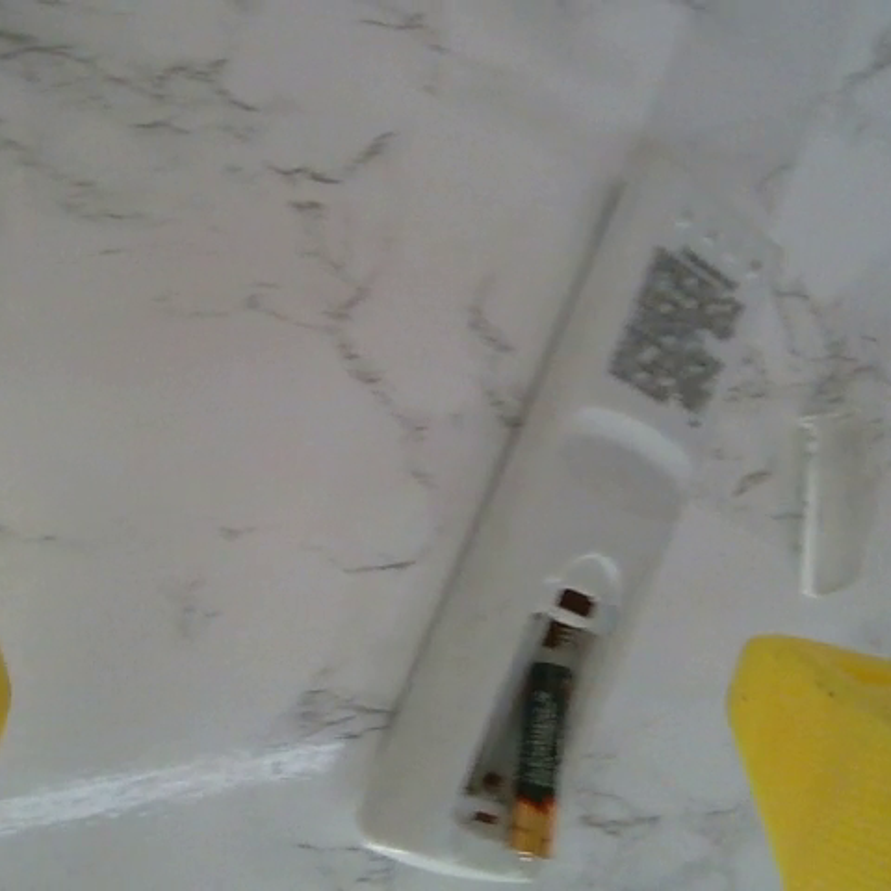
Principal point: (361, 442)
What translation, in centimeters, carries the fingertip point onto the grey printed label? Express it along the camera axes: x right, y up, z backward. Answer: [7.8, 5.8, -8.3]
Estimate the offset from the camera to the seated battery in centimeters, expressed along x right, y up, z backward. Answer: [4.2, -6.9, -17.2]
